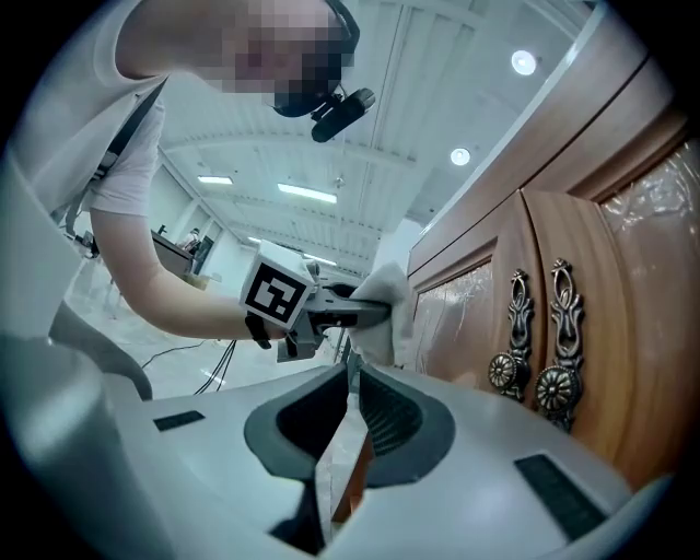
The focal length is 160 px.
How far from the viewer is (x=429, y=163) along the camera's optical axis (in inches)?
83.52

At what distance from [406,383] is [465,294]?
5.70 inches

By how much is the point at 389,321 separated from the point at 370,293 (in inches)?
1.99

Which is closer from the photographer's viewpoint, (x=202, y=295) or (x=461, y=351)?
(x=461, y=351)

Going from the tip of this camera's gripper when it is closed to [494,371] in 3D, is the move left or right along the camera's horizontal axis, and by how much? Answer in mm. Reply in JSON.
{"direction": "right", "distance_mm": 95}

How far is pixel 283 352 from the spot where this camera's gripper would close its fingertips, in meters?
0.173

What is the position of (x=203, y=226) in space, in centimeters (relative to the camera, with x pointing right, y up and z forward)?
(-566.0, 207.6, 481.5)

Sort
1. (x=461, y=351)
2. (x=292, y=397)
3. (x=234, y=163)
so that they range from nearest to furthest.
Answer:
1. (x=292, y=397)
2. (x=461, y=351)
3. (x=234, y=163)

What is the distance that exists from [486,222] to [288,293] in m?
0.231

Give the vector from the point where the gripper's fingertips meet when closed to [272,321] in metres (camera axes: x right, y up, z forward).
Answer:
(-0.083, 0.009, 0.065)

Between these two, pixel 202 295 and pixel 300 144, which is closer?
pixel 202 295

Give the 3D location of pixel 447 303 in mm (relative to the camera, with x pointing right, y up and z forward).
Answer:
(126, -29, 201)

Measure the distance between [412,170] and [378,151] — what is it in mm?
621

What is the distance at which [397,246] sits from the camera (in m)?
3.824

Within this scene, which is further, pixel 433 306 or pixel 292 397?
pixel 433 306

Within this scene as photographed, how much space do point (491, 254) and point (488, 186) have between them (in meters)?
0.092

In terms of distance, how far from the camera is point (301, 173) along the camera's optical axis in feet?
9.657

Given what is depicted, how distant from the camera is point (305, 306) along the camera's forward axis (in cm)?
18.2

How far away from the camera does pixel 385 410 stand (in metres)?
0.077

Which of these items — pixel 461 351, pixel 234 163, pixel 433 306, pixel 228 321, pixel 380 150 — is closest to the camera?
pixel 461 351

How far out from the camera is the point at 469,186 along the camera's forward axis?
19.3 cm

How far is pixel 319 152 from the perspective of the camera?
2.411 meters

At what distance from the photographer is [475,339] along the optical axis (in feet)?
0.437

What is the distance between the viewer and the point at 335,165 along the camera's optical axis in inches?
104.51

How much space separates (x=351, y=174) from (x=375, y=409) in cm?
341.5

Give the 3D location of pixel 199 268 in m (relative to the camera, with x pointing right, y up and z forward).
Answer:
(-5.740, 0.490, 4.832)

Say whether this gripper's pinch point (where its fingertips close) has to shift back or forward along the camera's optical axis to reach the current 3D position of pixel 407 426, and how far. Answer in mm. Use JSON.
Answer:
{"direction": "back", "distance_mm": 48}
